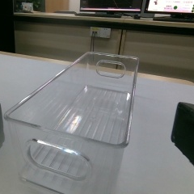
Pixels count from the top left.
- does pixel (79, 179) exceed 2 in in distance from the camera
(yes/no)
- Yes.
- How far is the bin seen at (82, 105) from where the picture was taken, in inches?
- The depth of the bin seen at (82, 105) is 12.0 in.
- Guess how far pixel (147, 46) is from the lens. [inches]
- The distance from the camera to pixel (147, 46) is 58.7 in.
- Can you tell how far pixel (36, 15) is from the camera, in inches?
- In this image, the depth of pixel (36, 15) is roughly 47.4 in.
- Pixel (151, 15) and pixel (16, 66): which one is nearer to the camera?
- Of pixel (151, 15) and pixel (16, 66), nearest the camera position is pixel (16, 66).
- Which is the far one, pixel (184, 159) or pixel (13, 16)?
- Of pixel (184, 159) and pixel (13, 16), the camera is farther from pixel (13, 16).
